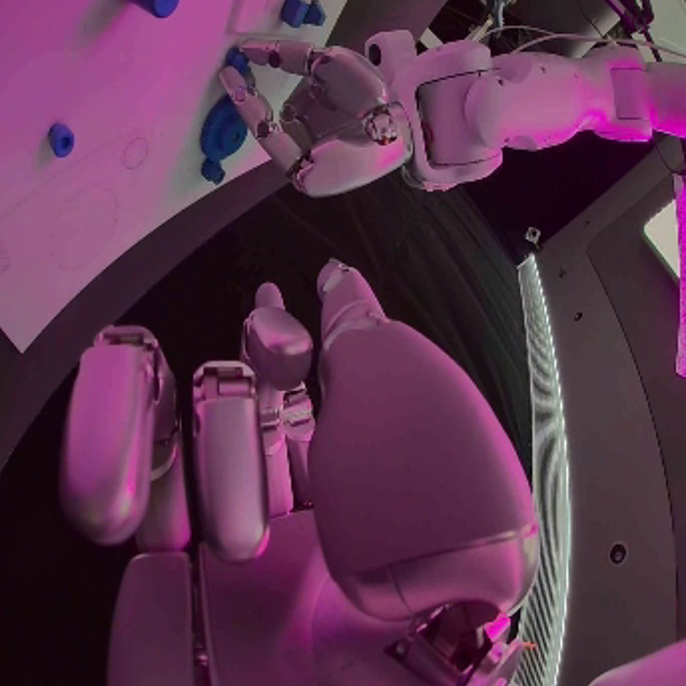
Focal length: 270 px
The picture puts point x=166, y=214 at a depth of 23.5 cm.
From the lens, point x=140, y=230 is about 20.9 cm away.
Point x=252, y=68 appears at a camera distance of 20.4 cm.
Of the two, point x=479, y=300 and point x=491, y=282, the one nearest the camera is point x=479, y=300.
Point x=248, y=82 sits 17.6 cm from the camera.
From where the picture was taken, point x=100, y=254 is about 17.4 cm away.
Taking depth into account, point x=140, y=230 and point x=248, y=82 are 15.1 cm apart.
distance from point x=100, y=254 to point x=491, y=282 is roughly 224.9 cm
